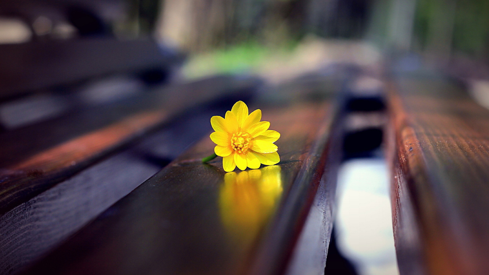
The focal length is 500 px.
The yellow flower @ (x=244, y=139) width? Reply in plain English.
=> I'd estimate 0.029 m.
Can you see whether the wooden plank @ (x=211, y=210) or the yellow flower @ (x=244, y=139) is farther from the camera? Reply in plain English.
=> The more distant is the yellow flower.
